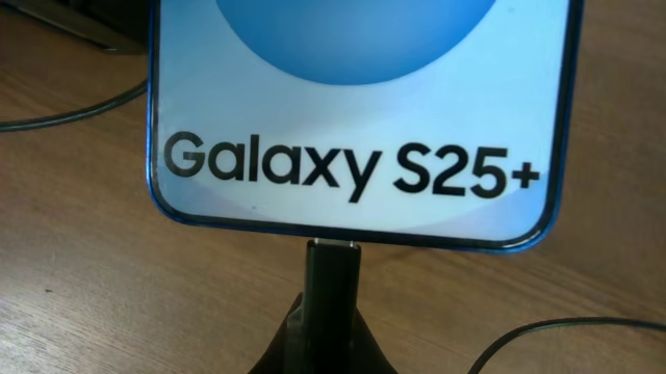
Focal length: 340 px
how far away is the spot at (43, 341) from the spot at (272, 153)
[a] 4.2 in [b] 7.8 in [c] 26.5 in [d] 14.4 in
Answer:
[d]
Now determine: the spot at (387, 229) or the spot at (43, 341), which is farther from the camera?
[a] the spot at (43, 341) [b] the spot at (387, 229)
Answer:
[a]
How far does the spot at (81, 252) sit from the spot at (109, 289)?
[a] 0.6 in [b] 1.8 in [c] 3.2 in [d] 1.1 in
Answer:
[b]
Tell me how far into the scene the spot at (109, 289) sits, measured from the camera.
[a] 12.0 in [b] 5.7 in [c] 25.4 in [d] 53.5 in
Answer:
[a]
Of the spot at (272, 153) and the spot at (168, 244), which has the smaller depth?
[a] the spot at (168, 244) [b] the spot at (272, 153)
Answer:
[b]
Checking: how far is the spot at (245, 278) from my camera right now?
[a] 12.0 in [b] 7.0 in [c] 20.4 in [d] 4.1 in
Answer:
[a]
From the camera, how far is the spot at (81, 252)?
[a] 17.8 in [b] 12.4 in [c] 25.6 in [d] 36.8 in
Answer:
[b]
